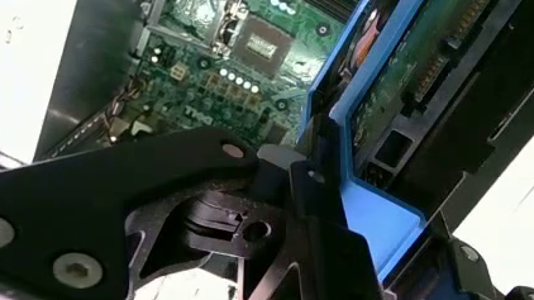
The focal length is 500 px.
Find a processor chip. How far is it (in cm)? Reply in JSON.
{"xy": [262, 46], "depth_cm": 42.2}
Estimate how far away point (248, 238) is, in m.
0.111
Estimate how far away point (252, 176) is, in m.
0.113
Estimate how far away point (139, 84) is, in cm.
44.0
